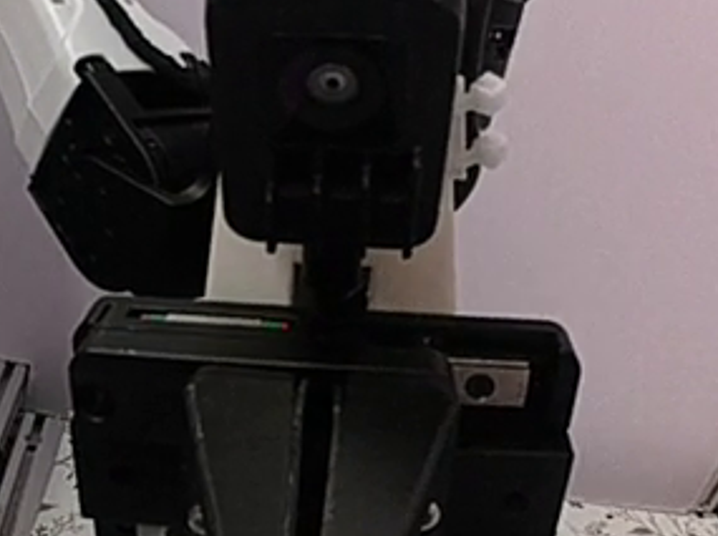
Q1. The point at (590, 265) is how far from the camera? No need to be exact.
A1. Along the camera's viewing axis, the point at (590, 265) is 75cm out.

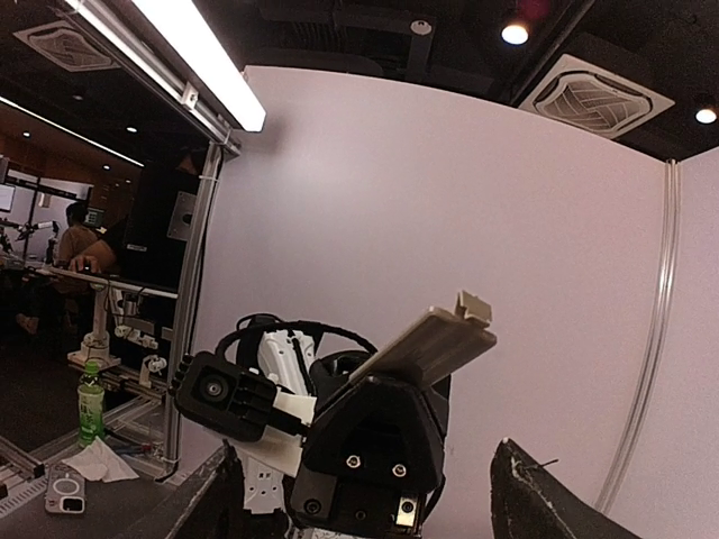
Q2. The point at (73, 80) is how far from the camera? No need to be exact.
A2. Along the camera's viewing axis, the point at (73, 80) is 305cm out.

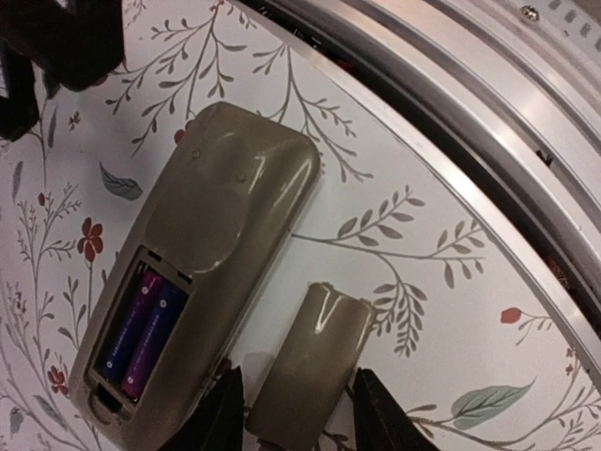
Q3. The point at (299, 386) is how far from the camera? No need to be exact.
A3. Along the camera's viewing axis, the point at (299, 386) is 9cm out.

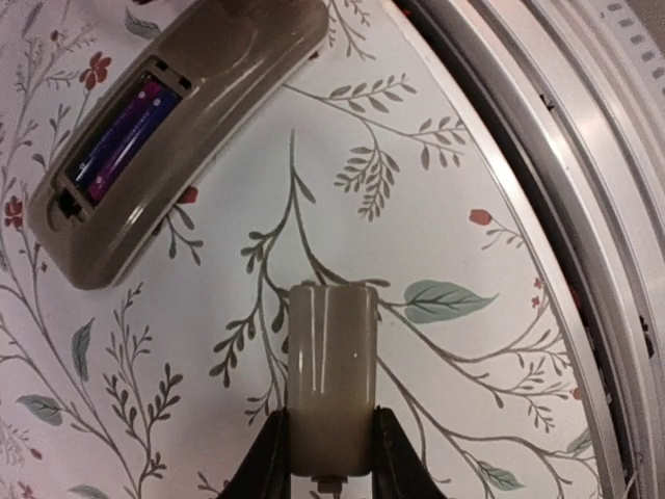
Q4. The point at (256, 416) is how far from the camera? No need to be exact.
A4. Along the camera's viewing axis, the point at (256, 416) is 11cm out.

